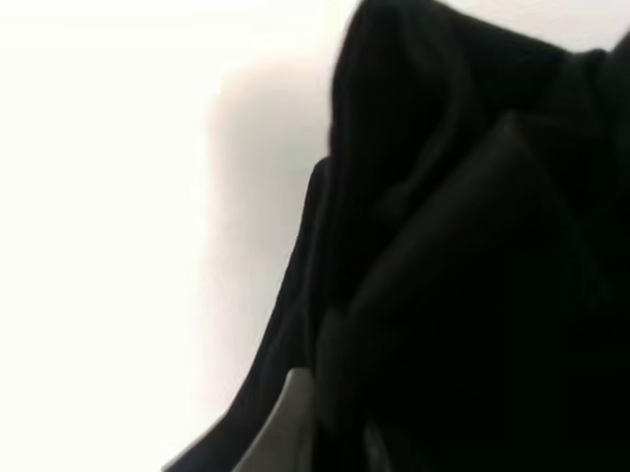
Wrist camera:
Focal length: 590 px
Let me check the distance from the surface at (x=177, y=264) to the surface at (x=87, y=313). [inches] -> roughly 2.8 in
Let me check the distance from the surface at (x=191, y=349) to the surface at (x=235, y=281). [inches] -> roughly 1.7 in
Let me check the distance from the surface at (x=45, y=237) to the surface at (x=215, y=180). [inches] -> roughly 4.9 in
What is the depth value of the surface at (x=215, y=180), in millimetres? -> The surface at (x=215, y=180) sits about 272 mm away.
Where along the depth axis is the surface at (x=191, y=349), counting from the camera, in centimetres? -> Roughly 28.4 cm.
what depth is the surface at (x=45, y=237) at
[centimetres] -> Its depth is about 33.5 cm.
